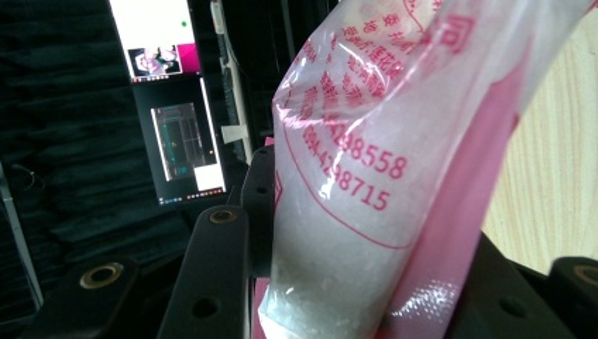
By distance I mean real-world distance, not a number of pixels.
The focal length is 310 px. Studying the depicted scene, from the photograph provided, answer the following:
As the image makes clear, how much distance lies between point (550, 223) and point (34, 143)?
8.484 ft

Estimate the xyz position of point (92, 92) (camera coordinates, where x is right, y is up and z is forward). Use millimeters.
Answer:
(-1352, 506, 1988)

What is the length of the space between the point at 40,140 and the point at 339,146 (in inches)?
100.49

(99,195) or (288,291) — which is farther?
(99,195)

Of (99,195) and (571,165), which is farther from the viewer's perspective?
(99,195)

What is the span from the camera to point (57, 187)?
6.602ft

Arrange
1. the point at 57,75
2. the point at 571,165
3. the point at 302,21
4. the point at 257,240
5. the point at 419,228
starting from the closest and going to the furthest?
the point at 419,228, the point at 257,240, the point at 571,165, the point at 302,21, the point at 57,75

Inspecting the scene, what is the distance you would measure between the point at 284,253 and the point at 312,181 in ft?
0.07

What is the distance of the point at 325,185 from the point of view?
6.7cm

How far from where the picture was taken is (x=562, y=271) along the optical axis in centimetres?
5.8

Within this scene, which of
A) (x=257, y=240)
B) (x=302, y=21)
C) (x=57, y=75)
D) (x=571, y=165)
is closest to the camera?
(x=257, y=240)

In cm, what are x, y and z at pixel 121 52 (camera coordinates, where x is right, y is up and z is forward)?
(-105.5, 69.6, 181.1)

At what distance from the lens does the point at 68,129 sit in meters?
1.99

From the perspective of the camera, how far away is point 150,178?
6.845 feet

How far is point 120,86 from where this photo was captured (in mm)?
2007

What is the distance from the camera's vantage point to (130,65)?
181.8 centimetres

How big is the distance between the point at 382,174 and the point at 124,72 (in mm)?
2155

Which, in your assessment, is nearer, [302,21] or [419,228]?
[419,228]

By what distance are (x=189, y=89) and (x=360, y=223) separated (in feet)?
6.38

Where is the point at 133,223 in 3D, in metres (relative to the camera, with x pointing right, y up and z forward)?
(-1.144, -0.373, 2.104)

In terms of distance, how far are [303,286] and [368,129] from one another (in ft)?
0.13

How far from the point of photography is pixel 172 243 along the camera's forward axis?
7.048 feet

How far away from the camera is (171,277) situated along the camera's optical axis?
0.07 meters
